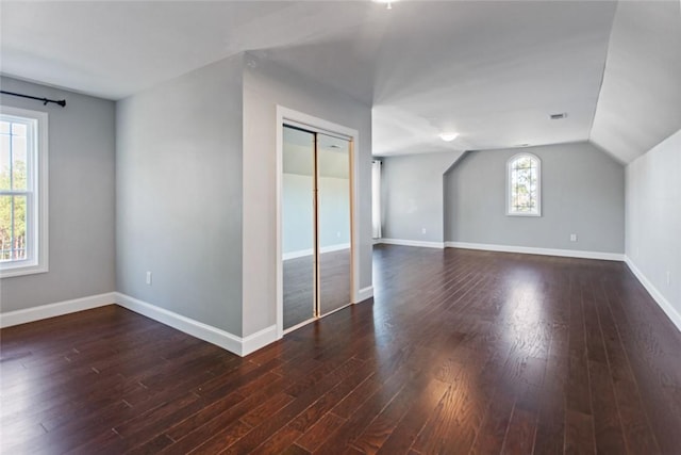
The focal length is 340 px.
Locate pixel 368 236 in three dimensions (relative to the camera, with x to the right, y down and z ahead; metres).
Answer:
(0.34, 0.10, 4.18)

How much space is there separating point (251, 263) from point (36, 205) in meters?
2.57

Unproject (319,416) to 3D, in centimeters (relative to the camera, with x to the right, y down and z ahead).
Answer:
(-12, 107, 195)

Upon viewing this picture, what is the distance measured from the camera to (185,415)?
1.97 m

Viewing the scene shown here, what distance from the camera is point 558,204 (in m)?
7.44

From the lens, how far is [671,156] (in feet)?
11.7

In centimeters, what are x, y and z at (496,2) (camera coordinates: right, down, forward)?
(92, -133, 204)

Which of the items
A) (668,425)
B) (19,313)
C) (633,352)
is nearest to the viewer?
(668,425)

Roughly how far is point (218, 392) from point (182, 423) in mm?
318

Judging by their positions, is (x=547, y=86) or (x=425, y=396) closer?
(x=425, y=396)

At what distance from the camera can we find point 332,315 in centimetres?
367

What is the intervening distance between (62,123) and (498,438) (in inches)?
187

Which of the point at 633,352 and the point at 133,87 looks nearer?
the point at 633,352

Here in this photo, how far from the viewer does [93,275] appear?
3.97 m

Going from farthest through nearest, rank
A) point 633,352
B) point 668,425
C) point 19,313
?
point 19,313, point 633,352, point 668,425

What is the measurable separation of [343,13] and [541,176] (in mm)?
6990

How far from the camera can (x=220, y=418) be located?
194 centimetres

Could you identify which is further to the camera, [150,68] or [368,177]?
[368,177]

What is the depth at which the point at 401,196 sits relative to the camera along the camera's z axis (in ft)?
30.6

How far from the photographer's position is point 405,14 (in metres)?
2.17

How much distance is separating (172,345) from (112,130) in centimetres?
272

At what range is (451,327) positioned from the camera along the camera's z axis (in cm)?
331

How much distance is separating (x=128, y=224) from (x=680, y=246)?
18.6 ft
